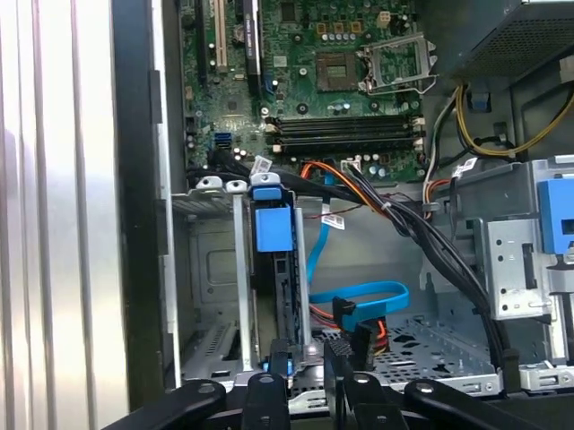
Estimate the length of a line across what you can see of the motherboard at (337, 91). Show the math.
Physical size ≈ 24.3 cm
Endpoints: (184, 91), (424, 91)
Apparent size = 424 - 184 = 240 px
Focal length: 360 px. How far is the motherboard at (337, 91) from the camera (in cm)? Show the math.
Distance from the camera = focal length · physical size / apparent size = 360 · 24.3 / 240 = 36.5 cm
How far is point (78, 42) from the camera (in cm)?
37.6
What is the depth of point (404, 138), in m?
0.361
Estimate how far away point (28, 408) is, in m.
0.352
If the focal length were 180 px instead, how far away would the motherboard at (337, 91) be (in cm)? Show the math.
Distance from the camera = focal length · physical size / apparent size = 180 · 24.3 / 240 = 18.2 cm
